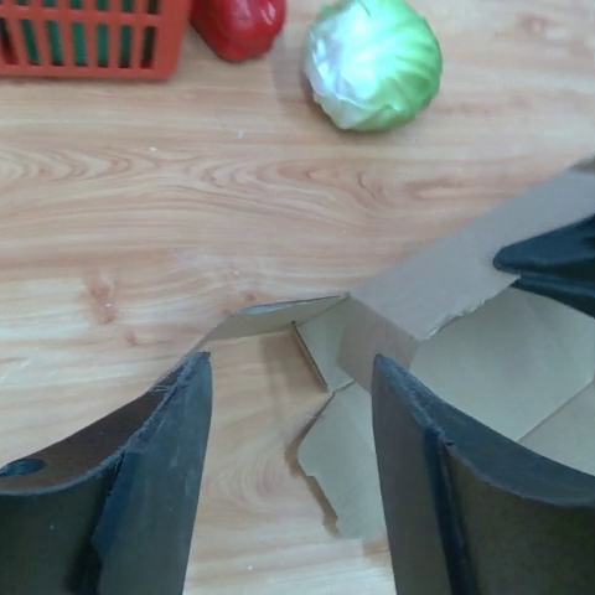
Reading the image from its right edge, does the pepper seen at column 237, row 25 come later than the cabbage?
Yes.
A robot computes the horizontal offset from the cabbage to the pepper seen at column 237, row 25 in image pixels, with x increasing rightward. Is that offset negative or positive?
Negative.
